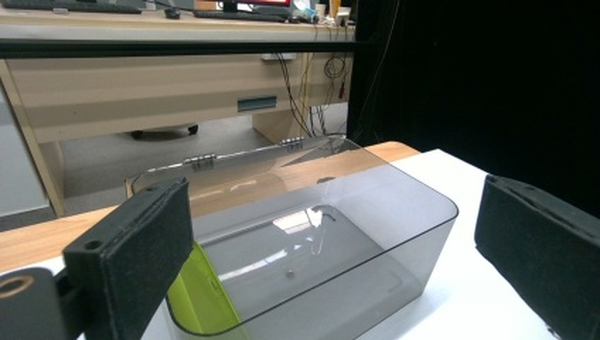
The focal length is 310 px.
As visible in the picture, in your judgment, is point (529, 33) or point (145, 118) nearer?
point (529, 33)

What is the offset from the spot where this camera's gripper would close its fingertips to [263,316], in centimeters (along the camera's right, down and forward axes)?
(-2.9, 6.9, 4.6)

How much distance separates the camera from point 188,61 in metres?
1.24

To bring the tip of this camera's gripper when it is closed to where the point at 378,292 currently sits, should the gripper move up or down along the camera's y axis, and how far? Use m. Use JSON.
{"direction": "down", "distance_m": 0.084}

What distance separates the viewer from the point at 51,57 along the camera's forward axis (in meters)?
0.77

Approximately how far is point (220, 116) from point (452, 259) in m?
1.28

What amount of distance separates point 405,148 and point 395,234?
35.7cm

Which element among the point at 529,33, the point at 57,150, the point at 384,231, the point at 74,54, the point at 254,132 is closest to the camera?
the point at 384,231

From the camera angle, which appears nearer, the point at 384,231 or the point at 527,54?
the point at 384,231

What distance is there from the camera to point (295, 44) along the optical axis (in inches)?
44.10

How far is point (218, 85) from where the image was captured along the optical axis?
1362 millimetres

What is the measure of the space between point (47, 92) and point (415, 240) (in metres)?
1.31

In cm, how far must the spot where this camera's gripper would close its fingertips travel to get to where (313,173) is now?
26.5

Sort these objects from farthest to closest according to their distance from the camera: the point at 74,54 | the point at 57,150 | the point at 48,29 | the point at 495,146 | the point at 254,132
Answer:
1. the point at 254,132
2. the point at 57,150
3. the point at 495,146
4. the point at 48,29
5. the point at 74,54

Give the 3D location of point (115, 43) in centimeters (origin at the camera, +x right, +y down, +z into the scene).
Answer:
(-50.9, -34.7, 83.6)

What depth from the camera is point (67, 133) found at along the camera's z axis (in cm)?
114.6

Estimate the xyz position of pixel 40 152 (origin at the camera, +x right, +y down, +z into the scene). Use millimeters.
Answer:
(-960, -64, 1121)

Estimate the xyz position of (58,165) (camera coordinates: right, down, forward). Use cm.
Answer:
(-114.2, -2.2, 143.5)

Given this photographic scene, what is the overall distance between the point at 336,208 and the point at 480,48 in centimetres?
114.2

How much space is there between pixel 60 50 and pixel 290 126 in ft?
3.83

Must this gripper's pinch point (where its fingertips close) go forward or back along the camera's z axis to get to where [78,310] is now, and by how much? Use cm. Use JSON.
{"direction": "back", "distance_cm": 5.8}

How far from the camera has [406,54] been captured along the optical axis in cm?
136.3

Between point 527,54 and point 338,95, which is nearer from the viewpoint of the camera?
point 527,54

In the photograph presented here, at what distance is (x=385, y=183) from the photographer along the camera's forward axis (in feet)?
1.05

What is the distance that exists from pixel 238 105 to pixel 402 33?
79.8 cm

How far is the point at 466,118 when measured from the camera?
4.265 feet

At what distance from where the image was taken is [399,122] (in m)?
1.58
